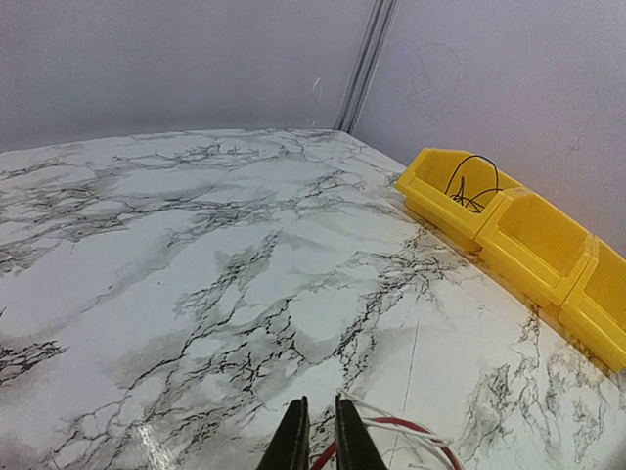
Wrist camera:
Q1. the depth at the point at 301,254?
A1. 27.5 centimeters.

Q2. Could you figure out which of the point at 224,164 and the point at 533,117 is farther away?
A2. The point at 533,117.

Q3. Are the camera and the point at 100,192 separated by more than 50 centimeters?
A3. Nope.

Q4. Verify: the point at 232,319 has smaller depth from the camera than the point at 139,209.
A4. Yep.

